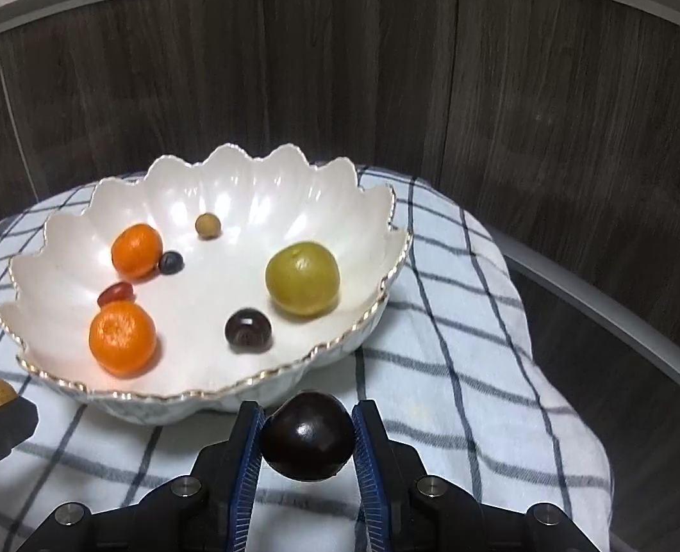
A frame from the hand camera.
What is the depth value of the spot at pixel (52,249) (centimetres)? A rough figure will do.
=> approx. 26 cm
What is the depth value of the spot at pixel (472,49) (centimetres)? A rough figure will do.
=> approx. 37 cm
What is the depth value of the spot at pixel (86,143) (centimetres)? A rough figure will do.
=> approx. 49 cm
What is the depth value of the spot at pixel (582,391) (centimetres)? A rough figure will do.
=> approx. 43 cm
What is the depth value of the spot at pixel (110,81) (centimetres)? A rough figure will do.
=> approx. 47 cm
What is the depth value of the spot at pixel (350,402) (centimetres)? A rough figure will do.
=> approx. 22 cm
